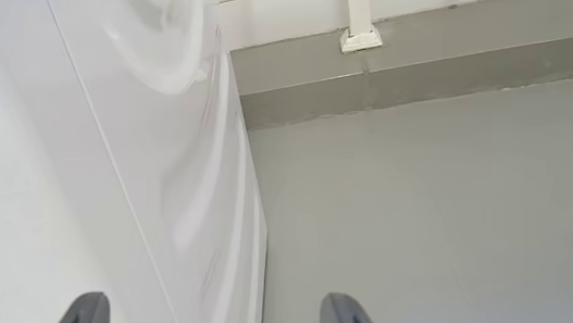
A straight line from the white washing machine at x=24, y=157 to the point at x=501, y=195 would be 59.5 centimetres long.
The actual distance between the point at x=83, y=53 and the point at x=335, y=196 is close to 53.0 centimetres.
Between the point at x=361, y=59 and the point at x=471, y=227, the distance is 35.5 centimetres.
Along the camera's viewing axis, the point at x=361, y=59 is 87.6 centimetres out.
